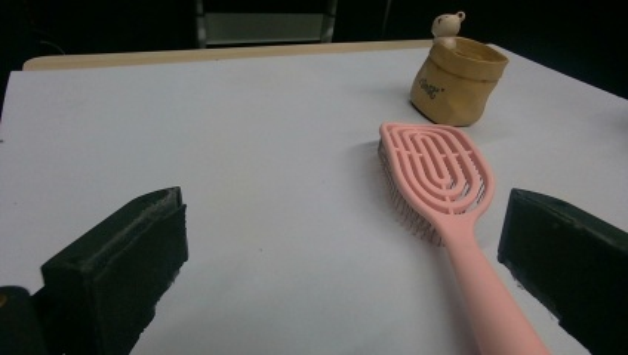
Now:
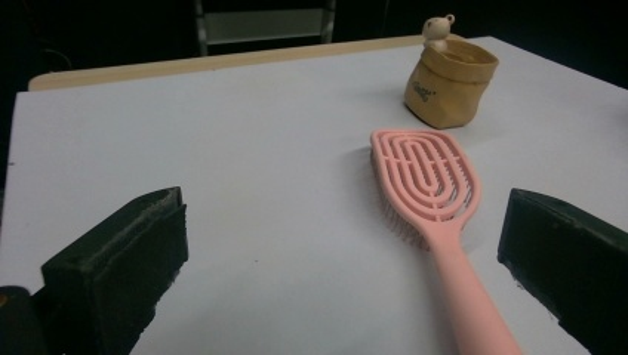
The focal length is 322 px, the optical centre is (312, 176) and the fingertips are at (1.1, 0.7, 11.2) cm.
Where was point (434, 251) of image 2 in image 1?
[449, 245]
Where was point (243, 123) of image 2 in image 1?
[247, 114]
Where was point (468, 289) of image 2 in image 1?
[487, 282]
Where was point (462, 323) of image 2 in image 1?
[482, 318]
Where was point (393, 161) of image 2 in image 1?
[404, 154]
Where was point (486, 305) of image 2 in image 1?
[506, 300]
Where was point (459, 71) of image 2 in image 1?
[469, 68]
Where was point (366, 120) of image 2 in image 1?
[372, 116]
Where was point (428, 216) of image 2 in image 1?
[441, 209]
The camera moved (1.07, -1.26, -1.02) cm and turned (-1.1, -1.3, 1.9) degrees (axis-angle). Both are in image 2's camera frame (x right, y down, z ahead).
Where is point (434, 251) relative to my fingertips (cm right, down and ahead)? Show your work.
Same point in image 1: (449, 245)
Lens distortion: small
Without the rotation = (449, 245) rotated by (1.1, 1.3, -1.9) degrees = (459, 234)
Disparity in x = 459 − 434 = 25 px
Pixels from centre = 459 − 312 = 147 px
Depth = (focal length × move right − pixels from centre × move ahead) / disparity = (322 × 1.07 − 147 × (-1.02)) / 25 = (344.54 − (-149.94)) / 25 = 494.48 / 25 = 19.8 cm
Right of the camera = (x − centre x) × depth / focal length = (434 − 312) × 19.8 / 322 = 7.5 cm
Down from the camera = (y − centre y) × depth / focal length = (251 − 176) × 19.8 / 322 = 4.6 cm
From the fingertips = (right, down, depth) − fingertips = (7.5, 4.6, 19.8) − (1.1, 0.7, 11.2) = (6.4, 3.9, 8.6) cm
Between the fingers? no
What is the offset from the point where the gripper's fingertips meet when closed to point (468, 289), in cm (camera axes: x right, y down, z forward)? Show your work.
Same point in image 1: (487, 282)
Lens distortion: small
Without the rotation = (487, 282) rotated by (1.1, 1.3, -1.9) degrees = (499, 270)
Disparity in x = 499 − 468 = 31 px
Pixels from centre = 499 − 312 = 187 px
Depth = (focal length × move right − pixels from centre × move ahead) / disparity = (322 × 1.07 − 187 × (-1.02)) / 31 = (344.54 − (-190.74)) / 31 = 535.28 / 31 = 17.3 cm
Right of the camera = (x − centre x) × depth / focal length = (468 − 312) × 17.3 / 322 = 8.4 cm
Down from the camera = (y − centre y) × depth / focal length = (289 − 176) × 17.3 / 322 = 6.1 cm
From the fingertips = (right, down, depth) − fingertips = (8.4, 6.1, 17.3) − (1.1, 0.7, 11.2) = (7.3, 5.4, 6.1) cm
Between the fingers? no
